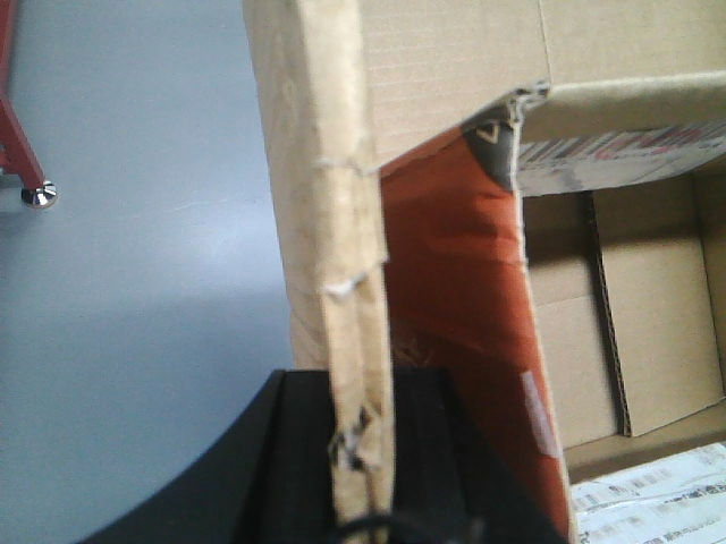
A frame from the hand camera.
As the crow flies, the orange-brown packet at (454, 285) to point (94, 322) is 127.5cm.
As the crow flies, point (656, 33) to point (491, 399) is 27.0cm.
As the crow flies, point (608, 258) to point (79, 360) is 120.0cm.
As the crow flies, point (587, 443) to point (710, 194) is 15.2cm.
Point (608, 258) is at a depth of 29.0cm.
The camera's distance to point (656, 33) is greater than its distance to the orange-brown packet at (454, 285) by 17.4cm.
